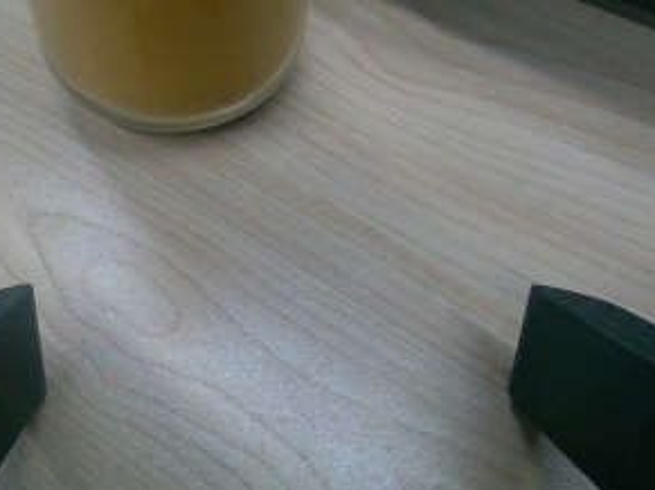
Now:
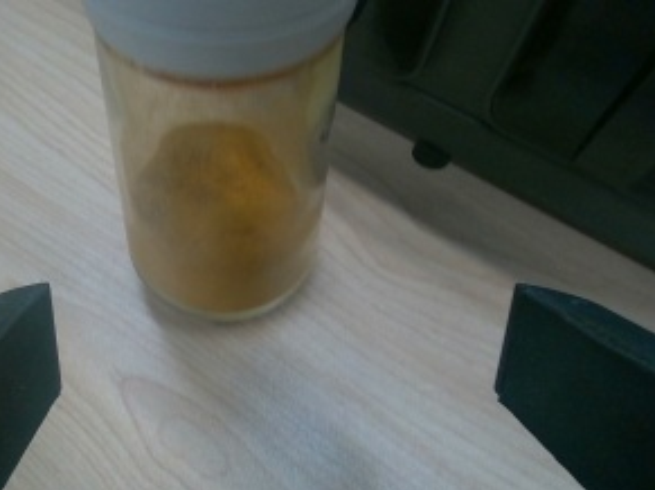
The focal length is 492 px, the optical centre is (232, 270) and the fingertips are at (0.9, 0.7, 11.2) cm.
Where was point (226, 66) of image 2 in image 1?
out of view
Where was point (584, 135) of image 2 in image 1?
out of view
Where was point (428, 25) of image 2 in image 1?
out of view
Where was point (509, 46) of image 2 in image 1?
out of view
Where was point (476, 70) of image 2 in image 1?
out of view
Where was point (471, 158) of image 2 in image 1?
out of view
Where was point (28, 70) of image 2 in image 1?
out of view
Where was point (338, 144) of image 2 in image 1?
out of view
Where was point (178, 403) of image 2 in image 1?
[111, 242]
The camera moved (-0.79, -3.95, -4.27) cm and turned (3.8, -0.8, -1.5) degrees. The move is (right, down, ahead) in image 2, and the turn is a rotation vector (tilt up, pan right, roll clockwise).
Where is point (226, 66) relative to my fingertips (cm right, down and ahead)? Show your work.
In image 1: out of view, so can't triangulate
Depth by eye ~ 8.9 cm
Right of the camera = (x - centre x) * depth / focal length = (226 - 232) * 8.9 / 492 = -0.1 cm
Down from the camera = (y - centre y) * depth / focal length = (66 - 270) * 8.9 / 492 = -3.7 cm
Offset = (right, down, depth) - fingertips = (-0.1, -3.7, 8.9) - (0.9, 0.7, 11.2) = (-1.0, -4.4, -2.3) cm
Would closing now pinch that exact spot? no
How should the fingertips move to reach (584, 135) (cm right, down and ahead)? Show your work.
In image 1: out of view, so can't triangulate
Depth by eye ~ 14.1 cm
Right of the camera = (x - centre x) * depth / focal length = (584 - 232) * 14.1 / 492 = 10.1 cm
Down from the camera = (y - centre y) * depth / focal length = (135 - 270) * 14.1 / 492 = -3.9 cm
Offset = (right, down, depth) - fingertips = (10.1, -3.9, 14.1) - (0.9, 0.7, 11.2) = (9.2, -4.6, 2.9) cm
Would closing now pinch that exact spot? no
